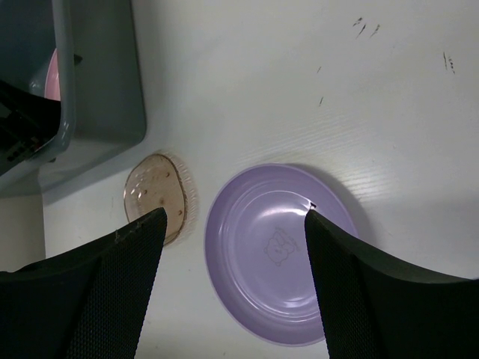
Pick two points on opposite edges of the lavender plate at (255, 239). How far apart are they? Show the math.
Real size: about 20.0 cm
Edges: (249, 330), (300, 169)
Size in pixels = sqrt((300 - 249)^2 + (330 - 169)^2) = 169 px
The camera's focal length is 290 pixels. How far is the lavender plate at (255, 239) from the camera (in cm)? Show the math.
Depth = focal length * real size / size in pixels = 290 * 20.0 / 169 = 34.3 cm
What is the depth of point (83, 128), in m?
0.391
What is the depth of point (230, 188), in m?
0.372
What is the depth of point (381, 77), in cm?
28.8
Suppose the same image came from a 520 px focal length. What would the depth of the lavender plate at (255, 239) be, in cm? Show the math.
Depth = focal length * real size / size in pixels = 520 * 20.0 / 169 = 61.5 cm
